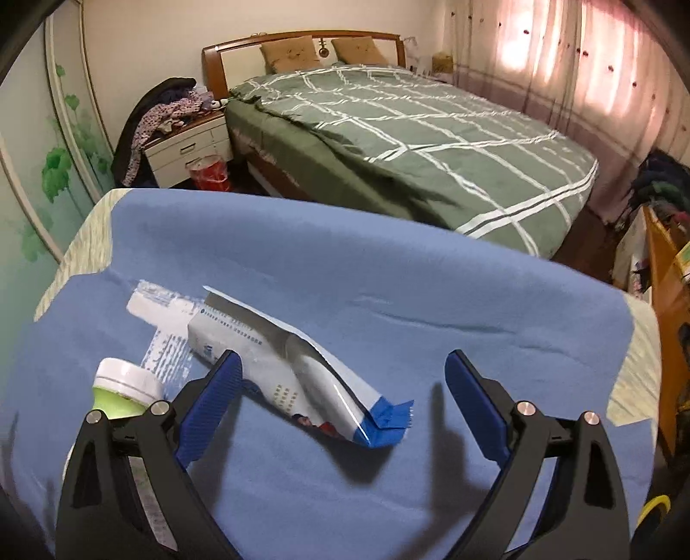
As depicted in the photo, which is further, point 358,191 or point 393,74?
point 393,74

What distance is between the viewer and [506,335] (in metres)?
0.128

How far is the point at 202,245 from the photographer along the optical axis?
0.176 metres

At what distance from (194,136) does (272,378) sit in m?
1.875

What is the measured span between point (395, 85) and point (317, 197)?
137.0 cm

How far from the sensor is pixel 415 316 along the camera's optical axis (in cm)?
14.0

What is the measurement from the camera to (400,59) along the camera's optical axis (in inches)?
79.59

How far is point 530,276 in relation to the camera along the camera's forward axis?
0.137 meters

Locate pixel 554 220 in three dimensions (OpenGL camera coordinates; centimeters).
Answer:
(57.0, 16.5, -52.8)

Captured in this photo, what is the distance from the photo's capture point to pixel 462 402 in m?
0.090

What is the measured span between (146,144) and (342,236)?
6.090 feet

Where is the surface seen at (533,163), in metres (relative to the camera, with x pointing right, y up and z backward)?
(0.724, 0.446, -0.734)

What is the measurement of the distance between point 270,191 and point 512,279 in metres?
1.331

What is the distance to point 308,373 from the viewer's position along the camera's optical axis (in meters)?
0.110

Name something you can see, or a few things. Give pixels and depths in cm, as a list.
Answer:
- wrapper [301,370]: 11.2 cm
- cloth [388,275]: 14.9 cm

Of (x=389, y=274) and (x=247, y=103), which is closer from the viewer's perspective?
(x=389, y=274)

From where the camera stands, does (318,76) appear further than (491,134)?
Yes

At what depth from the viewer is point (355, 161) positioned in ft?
2.290
